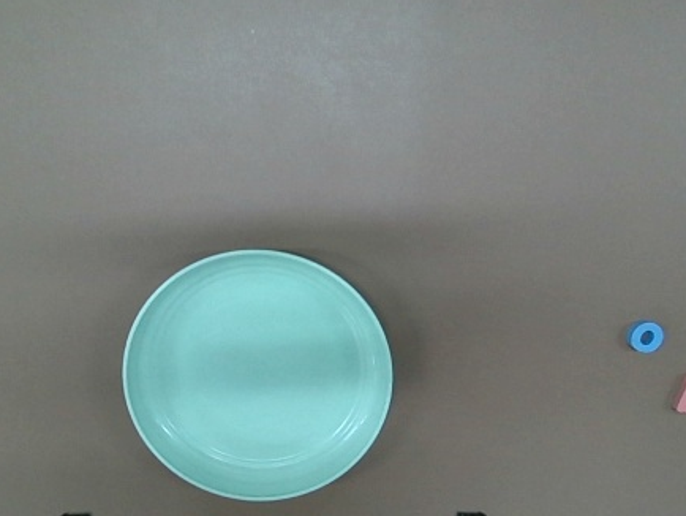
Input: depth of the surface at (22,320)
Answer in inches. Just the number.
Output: 17.7
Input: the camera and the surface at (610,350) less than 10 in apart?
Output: nope
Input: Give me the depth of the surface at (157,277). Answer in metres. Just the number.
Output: 0.452
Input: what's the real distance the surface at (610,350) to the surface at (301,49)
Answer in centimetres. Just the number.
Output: 32.7
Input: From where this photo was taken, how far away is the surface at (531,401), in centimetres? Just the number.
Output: 48.9
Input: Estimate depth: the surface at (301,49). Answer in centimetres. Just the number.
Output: 42.8
